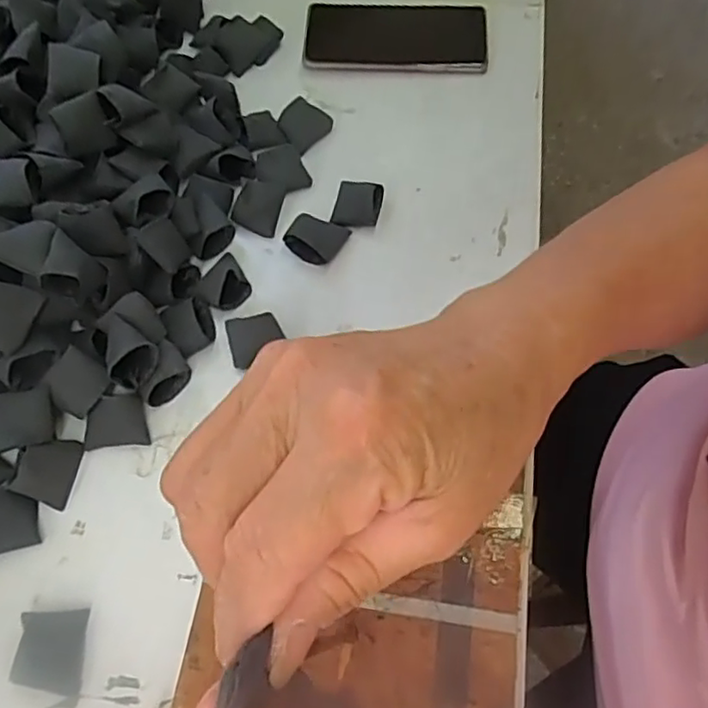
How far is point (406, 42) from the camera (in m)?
0.55
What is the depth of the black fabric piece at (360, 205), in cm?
47.9
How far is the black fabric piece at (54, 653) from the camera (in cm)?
34.6
